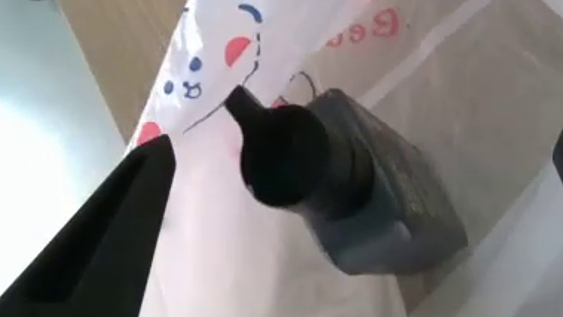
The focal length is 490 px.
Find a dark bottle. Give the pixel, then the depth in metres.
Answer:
(355, 198), 0.156 metres

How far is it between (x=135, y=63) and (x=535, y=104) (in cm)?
29.5

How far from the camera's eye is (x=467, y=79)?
247 mm

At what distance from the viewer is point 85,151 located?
5.348 feet

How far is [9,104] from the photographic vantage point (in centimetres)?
191.4

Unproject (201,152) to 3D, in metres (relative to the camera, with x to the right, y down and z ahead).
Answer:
(-0.033, -0.003, 0.206)

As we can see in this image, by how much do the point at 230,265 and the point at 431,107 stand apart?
13.3cm

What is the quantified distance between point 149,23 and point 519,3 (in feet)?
0.910

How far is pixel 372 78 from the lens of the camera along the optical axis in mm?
272

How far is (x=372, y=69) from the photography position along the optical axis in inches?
10.72

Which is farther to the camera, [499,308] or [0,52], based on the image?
[0,52]

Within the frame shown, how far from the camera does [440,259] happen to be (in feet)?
0.723

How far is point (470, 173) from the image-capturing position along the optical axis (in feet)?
0.774

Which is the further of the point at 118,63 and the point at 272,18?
the point at 118,63

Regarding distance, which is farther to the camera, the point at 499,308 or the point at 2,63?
the point at 2,63

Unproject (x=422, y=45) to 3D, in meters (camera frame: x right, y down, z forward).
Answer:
(0.077, -0.062, 0.261)

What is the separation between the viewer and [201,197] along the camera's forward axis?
22.2 centimetres

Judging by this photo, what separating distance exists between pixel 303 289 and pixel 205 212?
0.071m
